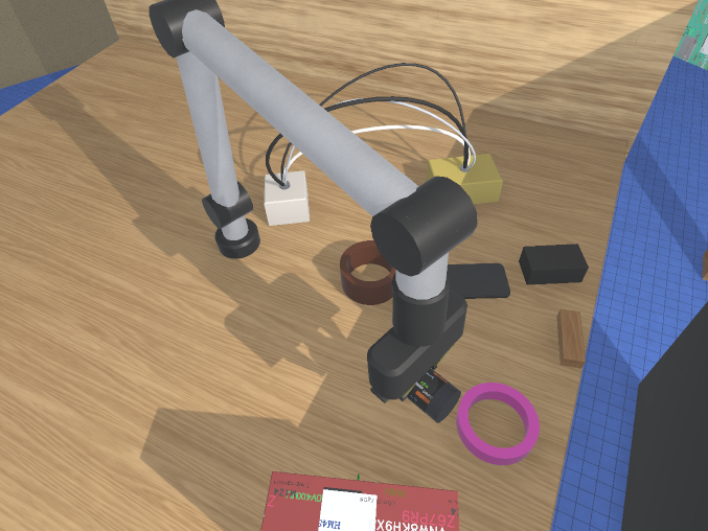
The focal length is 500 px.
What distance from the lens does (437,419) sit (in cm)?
57.5

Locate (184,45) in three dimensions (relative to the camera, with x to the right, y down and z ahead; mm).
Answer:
(-191, -249, 549)

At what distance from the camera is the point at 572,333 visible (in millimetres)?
746

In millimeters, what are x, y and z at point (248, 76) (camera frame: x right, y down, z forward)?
(-104, -187, 484)

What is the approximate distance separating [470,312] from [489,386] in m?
0.140

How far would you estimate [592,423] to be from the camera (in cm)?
157.0

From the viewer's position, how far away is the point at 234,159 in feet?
3.534

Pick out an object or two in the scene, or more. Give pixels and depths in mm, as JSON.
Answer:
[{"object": "box", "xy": [552, 263], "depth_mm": 808}, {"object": "block", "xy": [570, 339], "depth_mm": 741}]

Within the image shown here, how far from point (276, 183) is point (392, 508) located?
2.076 ft

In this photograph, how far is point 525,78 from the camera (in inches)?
41.65

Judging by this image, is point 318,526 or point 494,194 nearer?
point 318,526

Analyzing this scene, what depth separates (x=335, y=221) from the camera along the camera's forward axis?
943mm

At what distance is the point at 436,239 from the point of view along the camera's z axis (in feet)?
1.262

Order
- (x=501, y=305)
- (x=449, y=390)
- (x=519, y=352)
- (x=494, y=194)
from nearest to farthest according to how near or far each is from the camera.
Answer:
(x=449, y=390) < (x=519, y=352) < (x=501, y=305) < (x=494, y=194)

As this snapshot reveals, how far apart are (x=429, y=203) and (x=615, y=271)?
71.18 inches

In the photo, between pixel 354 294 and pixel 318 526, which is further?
pixel 354 294

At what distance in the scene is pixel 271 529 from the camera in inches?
17.05

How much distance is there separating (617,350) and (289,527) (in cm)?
159.5
